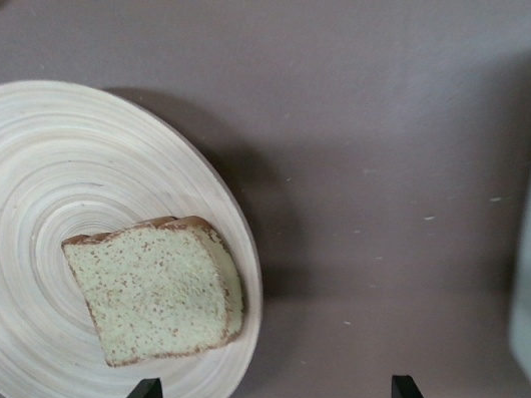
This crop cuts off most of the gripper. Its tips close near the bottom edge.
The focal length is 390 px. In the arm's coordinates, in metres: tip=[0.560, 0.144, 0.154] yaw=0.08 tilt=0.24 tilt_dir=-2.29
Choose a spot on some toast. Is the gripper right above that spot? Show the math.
Toast: at (155, 291)
Where the gripper would land: (321, 259)
Error right in the picture ≈ -0.129 m
Error up in the picture ≈ -0.019 m
Picture right, in the arm's axes = (cos(yaw), sin(yaw)) = (cos(0.08), sin(0.08)) = (0.997, 0.080)
Picture up, in the arm's axes = (-sin(yaw), cos(yaw)) = (-0.080, 0.997)
Move = error right × picture right + error up × picture up = -0.129 × (0.997, 0.080) + (-0.019) × (-0.080, 0.997) = (-0.127, -0.029) m
Target = tip + move = (0.560, 0.144) + (-0.127, -0.029) = (0.433, 0.115) m
Length of the move = √((-0.127)² + (-0.029)²) = 0.130 m
Lined up (within 0.02 m)? 0.130 ≥ 0.02, so no
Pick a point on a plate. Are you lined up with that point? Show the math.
Plate: at (71, 170)
Where the gripper would land: (321, 259)
Error right in the picture ≈ -0.197 m
Error up in the picture ≈ 0.074 m
Picture right, in the arm's axes = (cos(yaw), sin(yaw)) = (cos(0.08), sin(0.08)) = (0.997, 0.080)
Picture up, in the arm's axes = (-sin(yaw), cos(yaw)) = (-0.080, 0.997)
Move = error right × picture right + error up × picture up = -0.197 × (0.997, 0.080) + 0.074 × (-0.080, 0.997) = (-0.202, 0.058) m
Target = tip + move = (0.560, 0.144) + (-0.202, 0.058) = (0.358, 0.202) m
Length of the move = √((-0.202)² + 0.058²) = 0.210 m
Lined up (within 0.02 m)? 0.210 ≥ 0.02, so no
